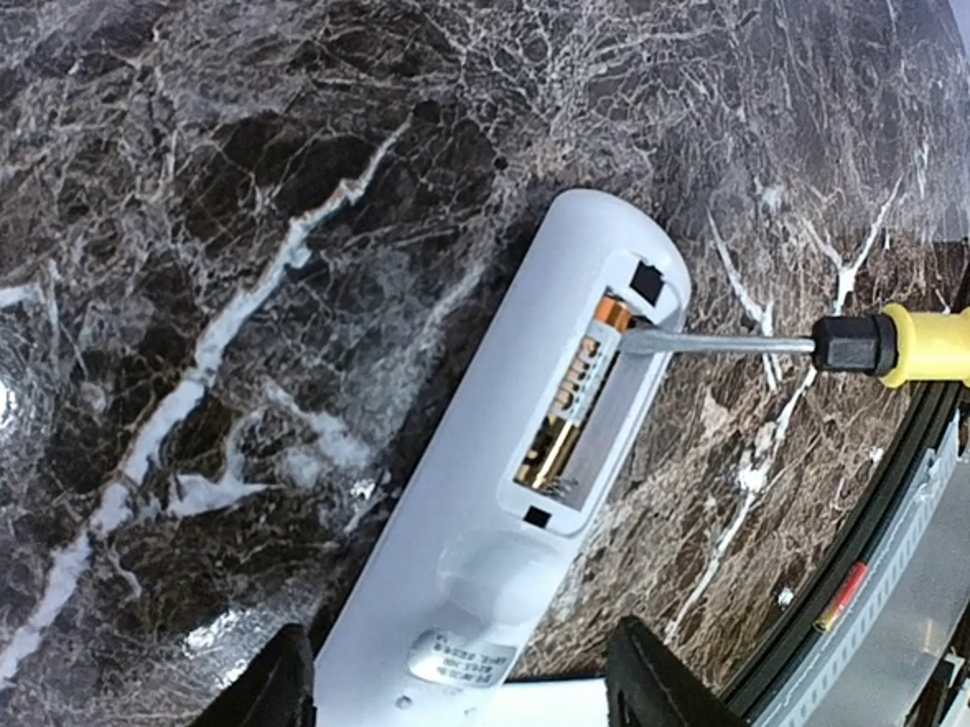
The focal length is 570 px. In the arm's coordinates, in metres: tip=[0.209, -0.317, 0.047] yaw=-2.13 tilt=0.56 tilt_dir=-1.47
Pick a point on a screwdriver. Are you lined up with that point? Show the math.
Screwdriver: at (896, 347)
Spot straight below the gripper: (433, 618)
Offset right in the image ~ 0.092 m
Offset up in the image ~ 0.053 m
Image right, in the arm's axes = (cos(yaw), sin(yaw)) = (cos(-2.13), sin(-2.13)) = (-0.531, -0.848)
Image up, in the arm's axes = (-sin(yaw), cos(yaw)) = (0.848, -0.531)
Move = offset right * image right + offset up * image up = 0.092 * (-0.531, -0.848) + 0.053 * (0.848, -0.531) = (-0.004, -0.106) m
New position = tip + move = (0.209, -0.317) + (-0.004, -0.106) = (0.205, -0.423) m
Length of the move = sqrt((-0.004)**2 + (-0.106)**2) = 0.106 m
Lined up (within 0.02 m)? 0.106 >= 0.02, so no
